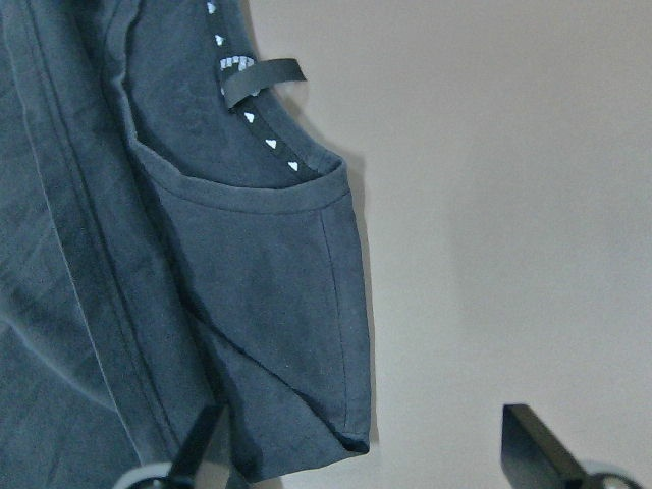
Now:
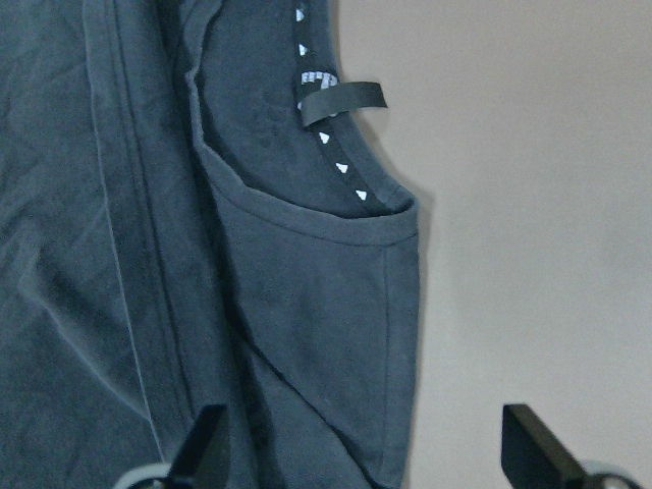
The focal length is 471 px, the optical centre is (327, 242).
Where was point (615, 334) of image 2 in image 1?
[575, 319]
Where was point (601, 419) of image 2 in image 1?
[562, 402]
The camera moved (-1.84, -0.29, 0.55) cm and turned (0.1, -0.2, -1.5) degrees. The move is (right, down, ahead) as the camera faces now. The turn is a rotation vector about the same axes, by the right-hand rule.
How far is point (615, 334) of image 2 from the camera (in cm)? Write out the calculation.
Same point in image 1: (575, 319)
Lens distortion: small
With the camera's turn undone = (575, 319) rotated by (-0.1, 0.2, 1.5) degrees = (575, 326)
Shift in x = 575 - 615 = -40 px
Pixels from centre = 575 - 327 = 248 px
Depth = (focal length × move right - pixels from centre × move ahead) / shift = (471 × (-1.84) - 248 × 0.55) / (-40) = (-866.64 - 136.4) / (-40) = -1003.04 / (-40) = 25.1 cm
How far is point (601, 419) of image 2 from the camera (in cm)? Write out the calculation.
Same point in image 1: (562, 402)
Lens distortion: small
With the camera's turn undone = (562, 402) rotated by (-0.1, 0.2, 1.5) degrees = (560, 409)
Shift in x = 560 - 601 = -41 px
Pixels from centre = 560 - 327 = 233 px
Depth = (focal length × move right - pixels from centre × move ahead) / shift = (471 × (-1.84) - 233 × 0.55) / (-41) = (-866.64 - 128.15) / (-41) = -994.79 / (-41) = 24.3 cm
